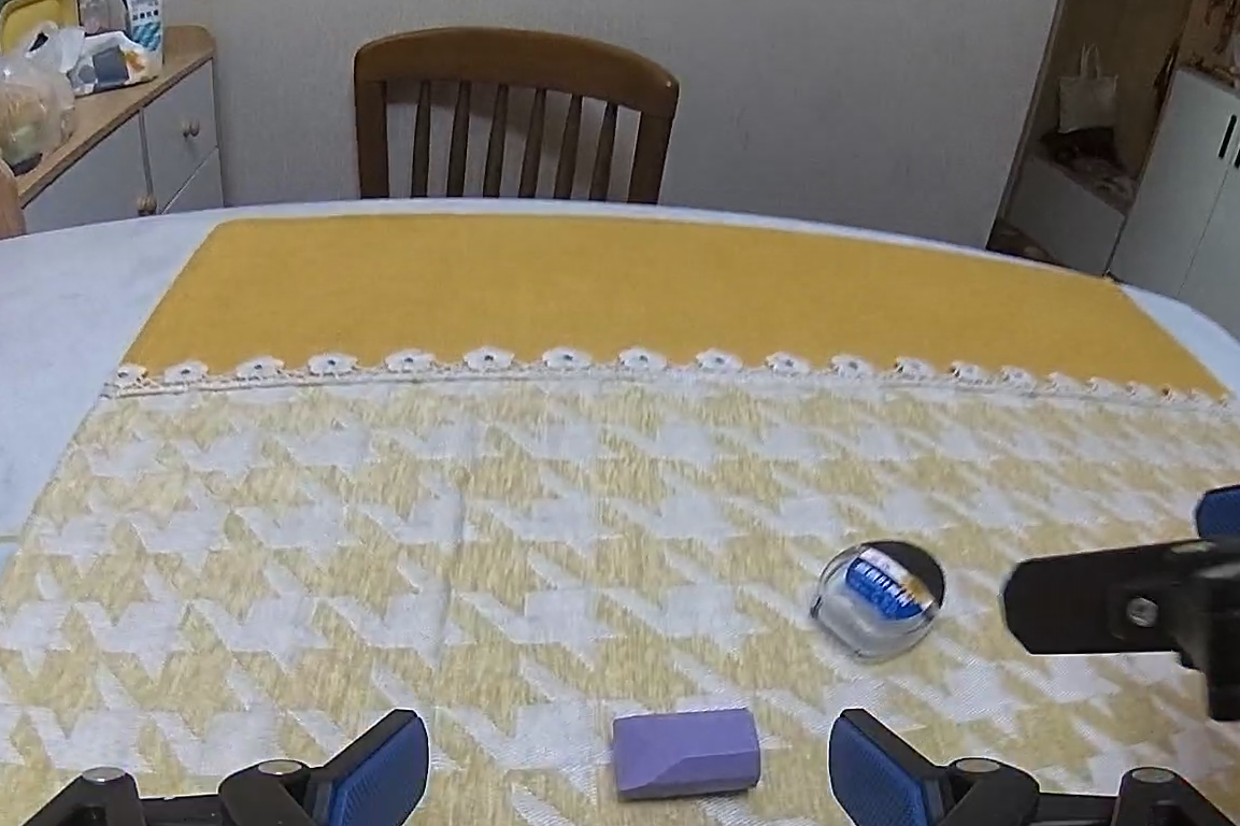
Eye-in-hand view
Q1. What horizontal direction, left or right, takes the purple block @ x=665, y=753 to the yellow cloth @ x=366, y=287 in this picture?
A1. Left

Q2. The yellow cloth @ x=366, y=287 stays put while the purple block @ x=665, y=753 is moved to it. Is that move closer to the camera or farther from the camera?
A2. Farther

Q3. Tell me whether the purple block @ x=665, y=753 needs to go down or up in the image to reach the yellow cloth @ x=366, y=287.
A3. Up

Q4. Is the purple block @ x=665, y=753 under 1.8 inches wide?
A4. Yes

